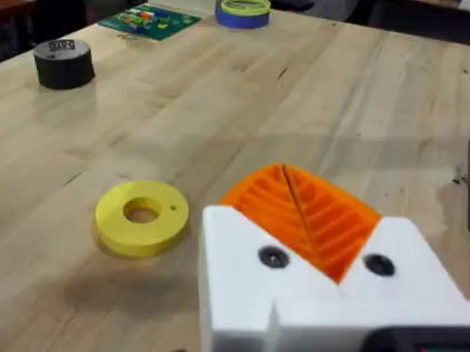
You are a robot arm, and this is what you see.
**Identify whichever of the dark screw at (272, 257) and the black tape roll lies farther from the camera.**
the black tape roll

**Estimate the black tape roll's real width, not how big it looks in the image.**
0.080 m

